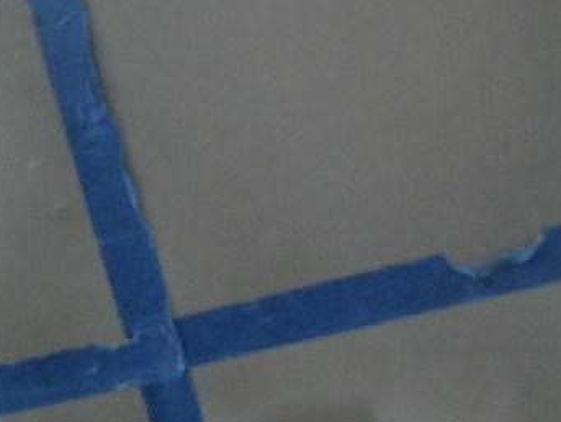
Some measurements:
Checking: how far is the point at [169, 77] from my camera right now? About 5.2 in
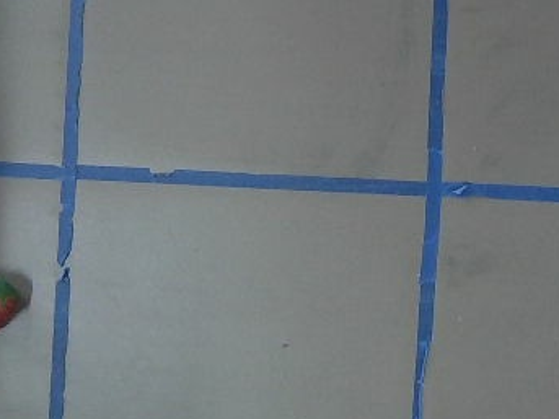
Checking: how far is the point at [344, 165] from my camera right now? About 19.7 in
